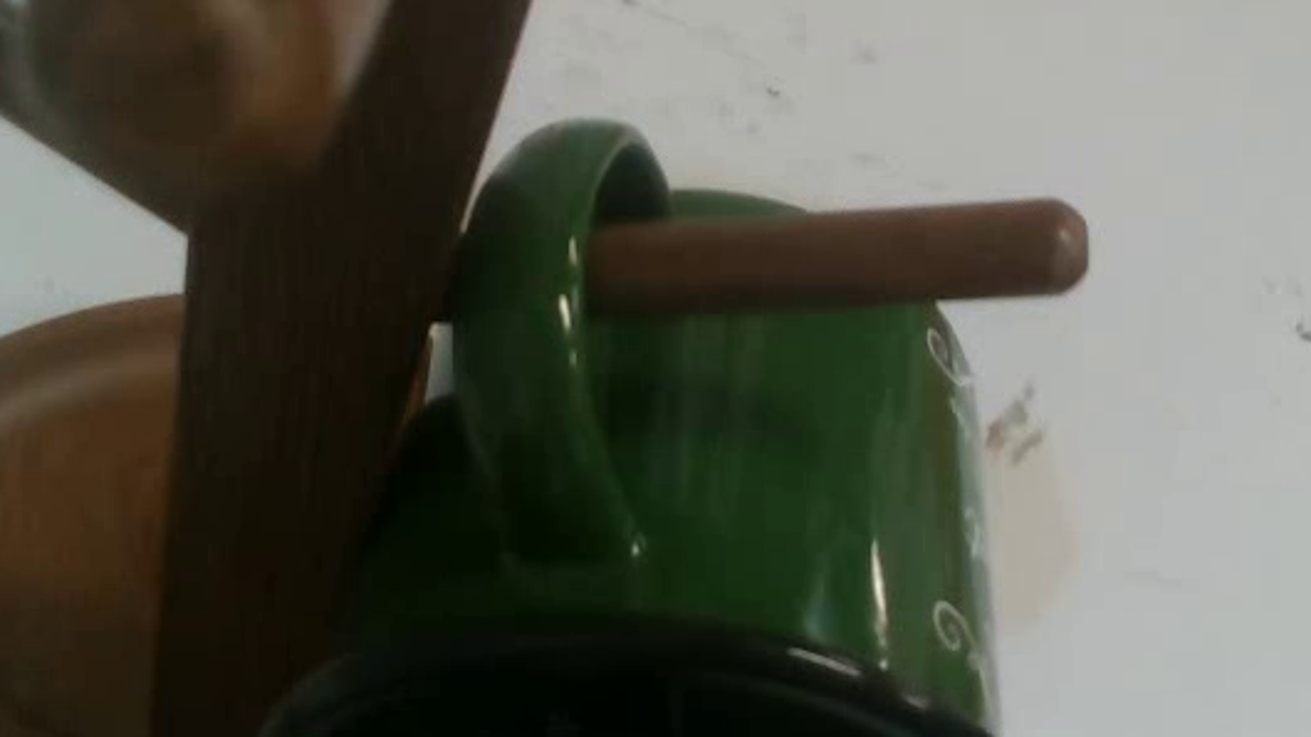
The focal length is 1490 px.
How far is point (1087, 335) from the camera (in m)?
0.376
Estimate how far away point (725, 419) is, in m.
0.159
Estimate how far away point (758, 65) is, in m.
0.391
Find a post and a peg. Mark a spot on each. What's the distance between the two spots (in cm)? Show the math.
Post: at (359, 236), depth ≈ 13.2 cm
Peg: at (852, 258), depth ≈ 13.8 cm
Offset across the image ≈ 4.4 cm
Depth offset = 13.8 - 13.2 = 0.6 cm
Distance = √(offset across the image² + depth offset²) = √(4.4² + 0.6²) = 4.4 cm
